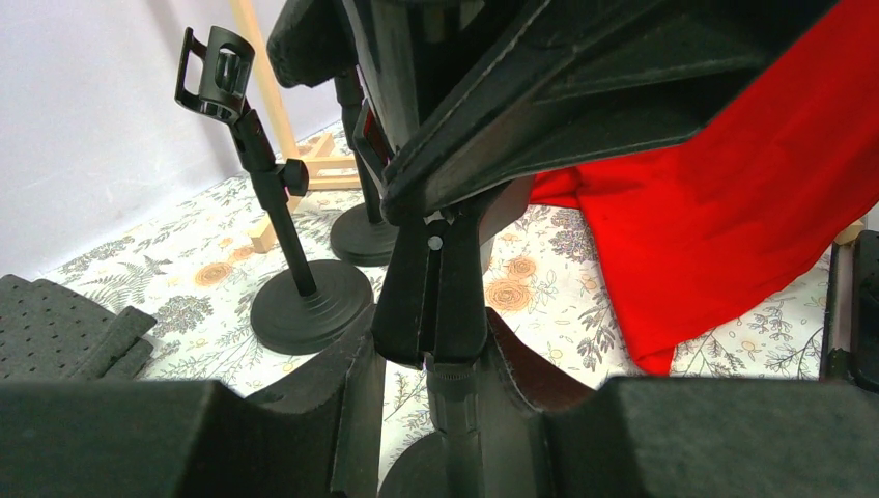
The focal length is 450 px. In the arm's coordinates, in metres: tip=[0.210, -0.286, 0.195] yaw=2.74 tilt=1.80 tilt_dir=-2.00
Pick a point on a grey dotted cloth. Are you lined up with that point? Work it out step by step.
Grey dotted cloth: pixel (65, 339)
Spot straight below the gripper: (435, 309)
Offset right in the image ≈ -0.349 m
Offset up in the image ≈ 0.160 m, after correcting for the viewing angle (in raw pixels, the point is below the landing spot)
Image right, in the arm's axes = (cos(yaw), sin(yaw)) = (cos(2.74), sin(2.74)) = (-0.920, 0.391)
Image up, in the arm's axes = (-sin(yaw), cos(yaw)) = (-0.391, -0.920)
Move = offset right · image right + offset up · image up = -0.349 · (-0.920, 0.391) + 0.160 · (-0.391, -0.920) = (0.259, -0.284) m
Goal = tip + move = (0.210, -0.286) + (0.259, -0.284) = (0.469, -0.570) m
Length of the move = √(0.259² + (-0.284)²) = 0.384 m
Lined up (within 0.02 m)? 0.384 ≥ 0.02, so no
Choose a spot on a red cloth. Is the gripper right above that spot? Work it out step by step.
Red cloth: pixel (718, 212)
Spot straight below the gripper: (435, 309)
Offset right in the image ≈ 0.263 m
Offset up in the image ≈ 0.265 m
Image right, in the arm's axes = (cos(yaw), sin(yaw)) = (cos(2.74), sin(2.74)) = (-0.920, 0.391)
Image up, in the arm's axes = (-sin(yaw), cos(yaw)) = (-0.391, -0.920)
Move = offset right · image right + offset up · image up = 0.263 · (-0.920, 0.391) + 0.265 · (-0.391, -0.920) = (-0.346, -0.141) m
Goal = tip + move = (0.210, -0.286) + (-0.346, -0.141) = (-0.136, -0.427) m
Length of the move = √((-0.346)² + (-0.141)²) = 0.374 m
Lined up (within 0.02 m)? 0.374 ≥ 0.02, so no
